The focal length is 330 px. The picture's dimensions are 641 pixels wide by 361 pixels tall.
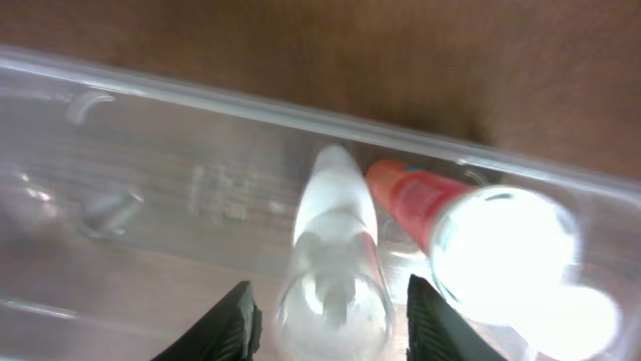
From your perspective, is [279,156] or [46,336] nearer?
[279,156]

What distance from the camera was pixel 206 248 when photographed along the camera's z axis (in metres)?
0.23

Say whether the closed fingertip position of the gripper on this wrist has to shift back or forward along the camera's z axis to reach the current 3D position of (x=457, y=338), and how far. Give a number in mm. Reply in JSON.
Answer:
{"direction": "back", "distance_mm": 32}

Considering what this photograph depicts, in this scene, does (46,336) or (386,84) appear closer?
(386,84)

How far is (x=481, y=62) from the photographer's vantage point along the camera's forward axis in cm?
20.4

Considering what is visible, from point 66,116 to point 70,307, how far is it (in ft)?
0.48

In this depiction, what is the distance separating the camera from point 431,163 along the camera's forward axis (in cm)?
21.6

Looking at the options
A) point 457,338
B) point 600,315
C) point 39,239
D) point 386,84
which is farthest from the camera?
point 39,239

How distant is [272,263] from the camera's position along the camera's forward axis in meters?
0.23

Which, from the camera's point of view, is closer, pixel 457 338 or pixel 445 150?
pixel 457 338

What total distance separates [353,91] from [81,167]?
0.19 meters

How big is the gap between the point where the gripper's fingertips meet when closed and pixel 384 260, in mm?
147

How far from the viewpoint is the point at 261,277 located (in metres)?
0.24

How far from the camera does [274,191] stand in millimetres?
224

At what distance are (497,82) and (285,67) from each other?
0.444 feet

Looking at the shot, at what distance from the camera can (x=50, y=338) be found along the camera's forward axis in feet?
0.83

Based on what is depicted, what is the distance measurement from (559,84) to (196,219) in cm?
25.7

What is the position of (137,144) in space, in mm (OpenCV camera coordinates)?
(-122, -23, 218)

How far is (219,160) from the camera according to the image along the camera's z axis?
0.22 meters

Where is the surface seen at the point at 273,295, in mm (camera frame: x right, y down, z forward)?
(-32, 86, 241)

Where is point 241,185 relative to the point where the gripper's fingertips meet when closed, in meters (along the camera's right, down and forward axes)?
(-0.052, -0.031, 0.128)

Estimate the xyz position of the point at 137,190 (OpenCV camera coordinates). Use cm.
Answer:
(-12.5, 0.7, 22.5)

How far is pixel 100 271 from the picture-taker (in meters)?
0.24

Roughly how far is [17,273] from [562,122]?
0.40m

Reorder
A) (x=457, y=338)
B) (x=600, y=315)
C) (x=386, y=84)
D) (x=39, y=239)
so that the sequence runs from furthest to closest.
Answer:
1. (x=39, y=239)
2. (x=386, y=84)
3. (x=600, y=315)
4. (x=457, y=338)

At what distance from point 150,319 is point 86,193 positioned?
0.348 feet

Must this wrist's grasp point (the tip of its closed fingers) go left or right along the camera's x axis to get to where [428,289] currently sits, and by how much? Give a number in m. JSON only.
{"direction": "right", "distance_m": 0.029}
